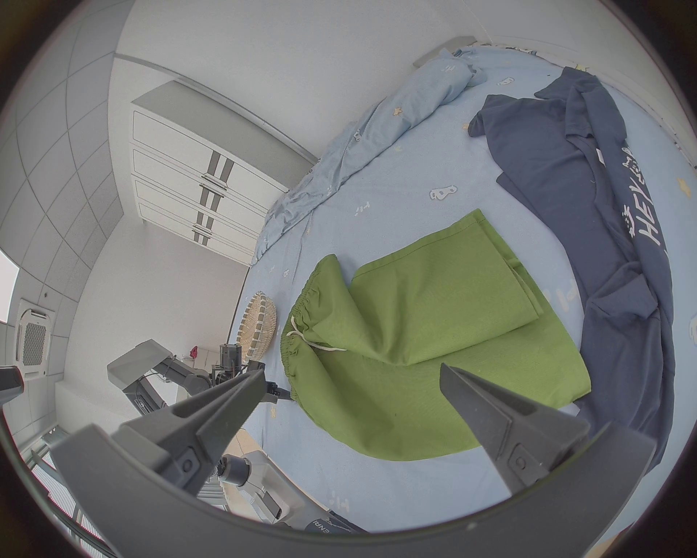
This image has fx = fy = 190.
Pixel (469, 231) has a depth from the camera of 23 centimetres.
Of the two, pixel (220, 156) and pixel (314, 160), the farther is pixel (314, 160).
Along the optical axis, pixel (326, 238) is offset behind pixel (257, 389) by 49 centimetres.
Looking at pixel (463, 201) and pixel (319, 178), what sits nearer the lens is pixel (463, 201).
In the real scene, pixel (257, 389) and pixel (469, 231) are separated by 29 centimetres, point to point.
